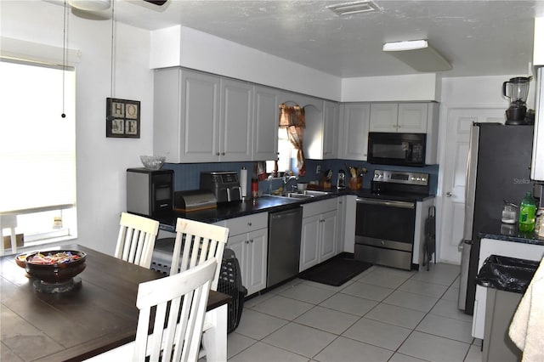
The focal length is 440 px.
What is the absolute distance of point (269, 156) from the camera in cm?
475

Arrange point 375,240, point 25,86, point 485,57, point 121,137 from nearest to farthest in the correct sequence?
1. point 25,86
2. point 121,137
3. point 485,57
4. point 375,240

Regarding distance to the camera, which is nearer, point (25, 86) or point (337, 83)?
point (25, 86)

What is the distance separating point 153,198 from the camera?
3539mm

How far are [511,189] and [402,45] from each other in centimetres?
156

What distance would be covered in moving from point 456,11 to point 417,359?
7.99 feet

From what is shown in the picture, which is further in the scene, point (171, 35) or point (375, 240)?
point (375, 240)

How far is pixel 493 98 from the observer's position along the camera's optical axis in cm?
545

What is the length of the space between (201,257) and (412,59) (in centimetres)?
292

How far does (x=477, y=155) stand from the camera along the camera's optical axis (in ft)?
12.8

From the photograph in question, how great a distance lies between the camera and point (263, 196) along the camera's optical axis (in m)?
5.00

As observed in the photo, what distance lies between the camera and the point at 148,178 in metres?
3.51

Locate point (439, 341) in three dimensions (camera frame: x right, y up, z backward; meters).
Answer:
(1.32, -1.27, -3.49)

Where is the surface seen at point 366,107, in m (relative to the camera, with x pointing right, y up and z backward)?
(1.27, 0.98, -5.89)

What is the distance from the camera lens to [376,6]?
289cm

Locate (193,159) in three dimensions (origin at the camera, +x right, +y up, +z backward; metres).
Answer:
(-0.68, 0.19, -3.82)

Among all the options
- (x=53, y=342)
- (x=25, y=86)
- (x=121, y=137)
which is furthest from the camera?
(x=121, y=137)

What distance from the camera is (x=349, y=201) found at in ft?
18.7

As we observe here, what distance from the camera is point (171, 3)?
9.77ft

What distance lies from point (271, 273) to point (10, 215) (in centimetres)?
235

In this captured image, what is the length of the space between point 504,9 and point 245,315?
120 inches

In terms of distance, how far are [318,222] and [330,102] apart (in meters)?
1.69

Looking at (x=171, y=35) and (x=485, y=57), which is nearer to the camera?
(x=171, y=35)
